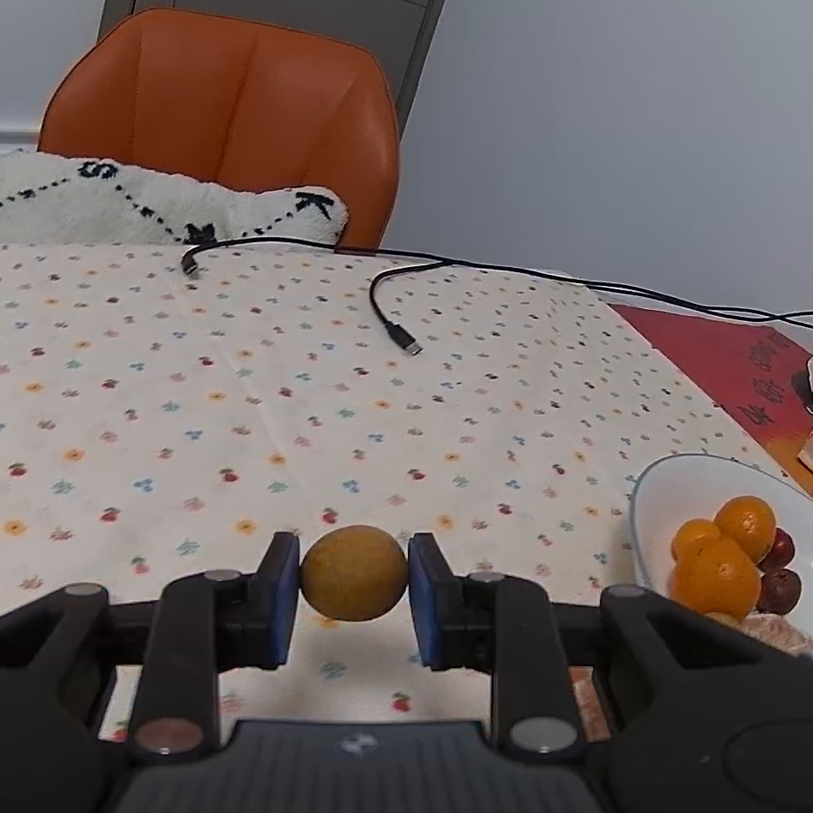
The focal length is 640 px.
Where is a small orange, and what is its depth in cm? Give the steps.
Location: (354, 573)
Opposite edges: (354, 525), (354, 621)
Size in the image = 621 − 525 = 96 px
True size ≈ 2.3 cm
Distance from the camera = focal length × true size / size in the image = 640 × 2.3 / 96 = 15.3 cm
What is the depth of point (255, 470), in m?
0.27
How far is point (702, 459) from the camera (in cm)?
30.8
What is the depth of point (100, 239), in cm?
67.7
